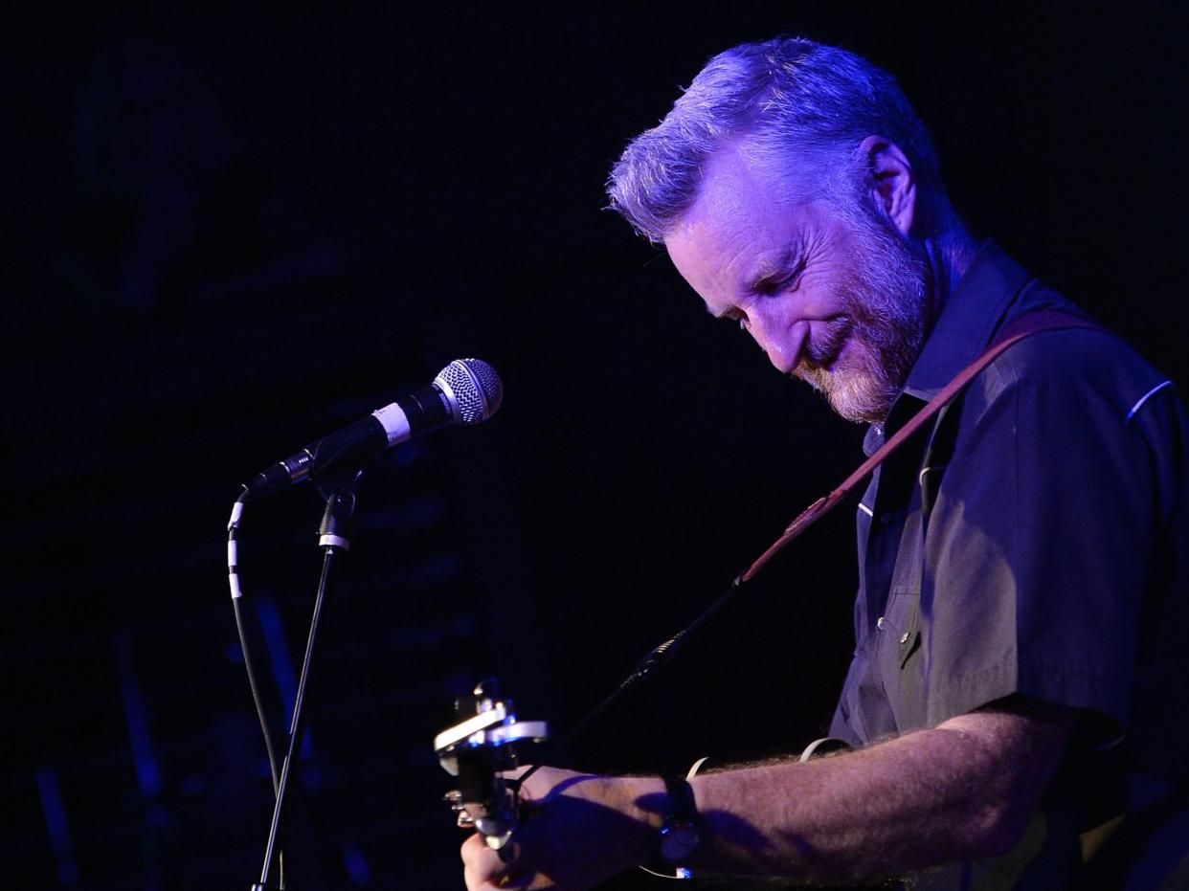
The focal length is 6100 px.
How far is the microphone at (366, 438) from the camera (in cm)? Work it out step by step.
Edge pixels: (242, 492), (504, 392)
Actual size across the view ≈ 18.7 cm
Size in the image = √((504 - 242)² + (492 - 392)²) = 280 px
Distance from the camera = focal length × actual size / size in the image = 6100 × 18.7 / 280 = 407.4 cm
